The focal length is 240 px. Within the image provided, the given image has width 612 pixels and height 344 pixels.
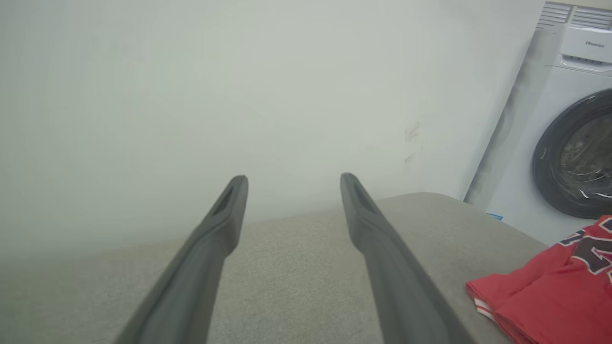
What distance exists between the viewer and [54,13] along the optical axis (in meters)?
0.30

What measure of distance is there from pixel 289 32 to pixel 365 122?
0.29 metres

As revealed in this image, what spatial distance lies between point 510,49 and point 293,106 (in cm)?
85.3

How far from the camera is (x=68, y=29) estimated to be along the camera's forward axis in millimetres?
317

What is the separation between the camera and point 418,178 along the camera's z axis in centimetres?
82.4

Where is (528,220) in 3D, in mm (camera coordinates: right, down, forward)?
(924, 238, 934)

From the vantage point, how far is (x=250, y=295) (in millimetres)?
257

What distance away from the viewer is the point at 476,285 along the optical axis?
28.3 cm

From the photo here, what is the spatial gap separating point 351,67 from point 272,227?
40.1 cm

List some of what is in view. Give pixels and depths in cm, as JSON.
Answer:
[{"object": "plain pale wall", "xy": [191, 86], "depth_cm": 41.5}, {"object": "white washing machine", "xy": [550, 124], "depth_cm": 78.2}]

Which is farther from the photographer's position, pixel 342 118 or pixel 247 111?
pixel 342 118

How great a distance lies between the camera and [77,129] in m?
0.36

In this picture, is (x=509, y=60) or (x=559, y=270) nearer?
(x=559, y=270)

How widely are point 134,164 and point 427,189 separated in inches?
35.40

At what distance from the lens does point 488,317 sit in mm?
257

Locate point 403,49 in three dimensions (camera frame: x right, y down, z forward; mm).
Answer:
(252, -291, 598)

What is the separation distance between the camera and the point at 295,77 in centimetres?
49.7

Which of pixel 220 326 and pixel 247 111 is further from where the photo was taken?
pixel 247 111
